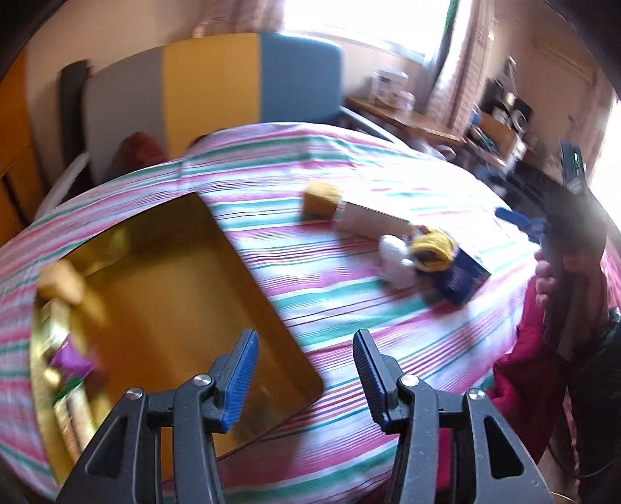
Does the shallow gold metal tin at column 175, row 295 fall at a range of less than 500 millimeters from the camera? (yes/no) Yes.
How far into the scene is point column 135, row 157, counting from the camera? About 609 millimeters.
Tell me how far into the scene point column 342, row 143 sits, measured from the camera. About 486 millimeters.
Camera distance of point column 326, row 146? About 462 millimeters.
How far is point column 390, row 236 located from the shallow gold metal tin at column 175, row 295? About 265 millimeters.
